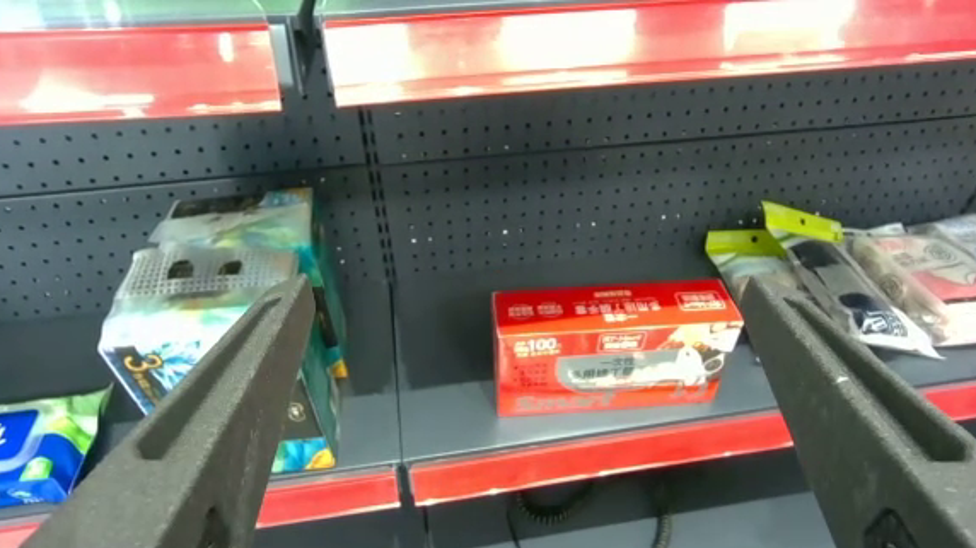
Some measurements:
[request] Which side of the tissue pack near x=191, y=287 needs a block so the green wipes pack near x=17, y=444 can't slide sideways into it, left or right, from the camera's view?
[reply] left
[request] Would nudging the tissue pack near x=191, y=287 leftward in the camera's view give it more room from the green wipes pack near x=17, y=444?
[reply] no
